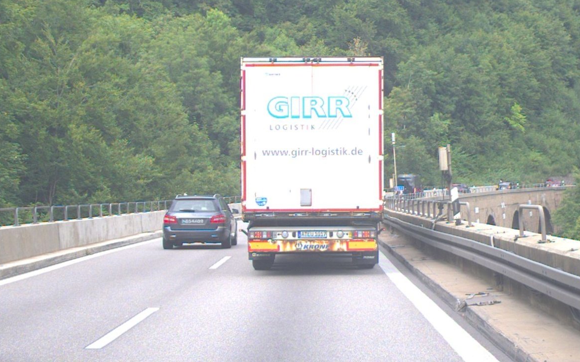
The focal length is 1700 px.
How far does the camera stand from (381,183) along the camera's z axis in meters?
29.5

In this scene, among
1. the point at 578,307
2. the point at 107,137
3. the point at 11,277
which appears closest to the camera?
the point at 578,307

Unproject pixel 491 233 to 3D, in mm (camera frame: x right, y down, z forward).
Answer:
(3215, 840, 27035)

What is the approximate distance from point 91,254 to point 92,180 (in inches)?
1349

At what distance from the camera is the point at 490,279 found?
85.4 feet

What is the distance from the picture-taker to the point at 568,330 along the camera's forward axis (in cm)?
1666

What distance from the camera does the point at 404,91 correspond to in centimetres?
2952

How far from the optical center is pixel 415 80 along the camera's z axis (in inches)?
1160

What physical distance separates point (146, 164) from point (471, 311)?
58.6m

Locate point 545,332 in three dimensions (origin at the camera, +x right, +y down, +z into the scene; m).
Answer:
(2.57, 1.51, 16.96)

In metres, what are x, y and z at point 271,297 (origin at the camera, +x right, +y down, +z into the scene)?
(-0.28, 1.78, 26.01)

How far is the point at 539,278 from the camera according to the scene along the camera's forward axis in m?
19.0

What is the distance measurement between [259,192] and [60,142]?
150ft

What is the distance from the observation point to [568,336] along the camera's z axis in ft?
53.1

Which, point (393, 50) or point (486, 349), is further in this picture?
point (393, 50)

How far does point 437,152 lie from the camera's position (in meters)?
29.7

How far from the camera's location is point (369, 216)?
29.6m

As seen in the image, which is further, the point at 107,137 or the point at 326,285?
the point at 107,137

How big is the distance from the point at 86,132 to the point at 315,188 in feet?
163

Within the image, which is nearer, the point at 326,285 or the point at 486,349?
the point at 486,349

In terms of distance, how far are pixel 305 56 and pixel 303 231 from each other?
4862 millimetres

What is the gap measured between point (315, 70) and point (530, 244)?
8906 mm

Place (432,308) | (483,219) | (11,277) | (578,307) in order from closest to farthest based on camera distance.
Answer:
1. (578,307)
2. (432,308)
3. (483,219)
4. (11,277)
